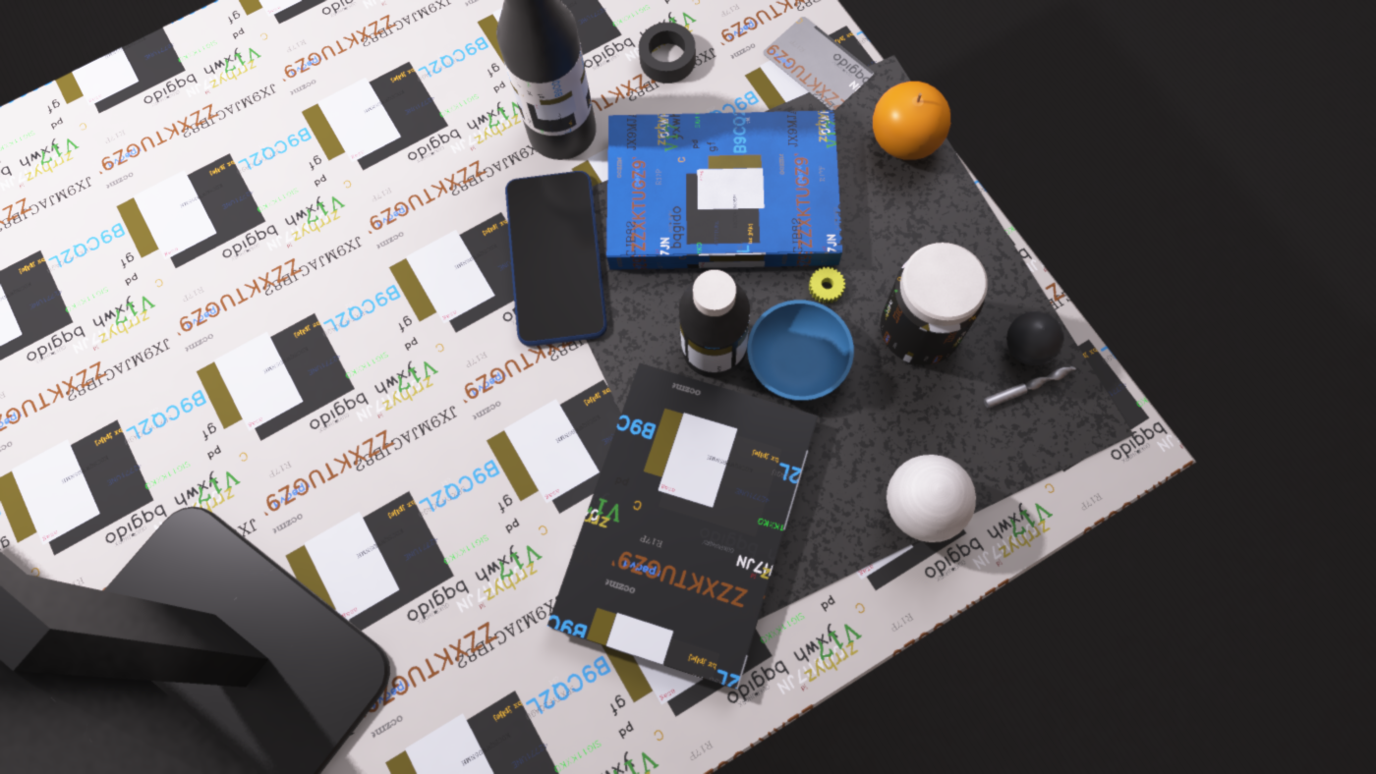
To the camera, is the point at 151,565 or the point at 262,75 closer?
the point at 151,565

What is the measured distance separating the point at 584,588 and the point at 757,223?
12.64 inches

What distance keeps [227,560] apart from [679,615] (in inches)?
13.63

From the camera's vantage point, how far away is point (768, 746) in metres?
1.54

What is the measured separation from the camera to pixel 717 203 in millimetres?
865

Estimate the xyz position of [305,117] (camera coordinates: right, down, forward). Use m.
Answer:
(-0.336, -0.237, 0.930)

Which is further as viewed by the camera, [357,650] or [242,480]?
[242,480]

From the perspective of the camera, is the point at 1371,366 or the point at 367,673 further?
the point at 1371,366

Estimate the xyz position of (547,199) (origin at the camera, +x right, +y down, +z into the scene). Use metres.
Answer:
(-0.118, -0.157, 0.890)

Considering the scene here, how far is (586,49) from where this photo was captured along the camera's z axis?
3.097ft

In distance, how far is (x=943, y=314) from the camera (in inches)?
29.66

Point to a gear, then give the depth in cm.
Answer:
[830,278], 86.2 cm

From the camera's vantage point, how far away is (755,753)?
154.2 centimetres

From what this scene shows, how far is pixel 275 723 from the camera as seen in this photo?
2.515 ft

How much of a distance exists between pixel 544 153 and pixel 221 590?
435 mm

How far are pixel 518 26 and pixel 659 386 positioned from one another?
0.934 ft

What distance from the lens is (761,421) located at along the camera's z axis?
81.7cm

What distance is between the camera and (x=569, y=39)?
78.0 cm
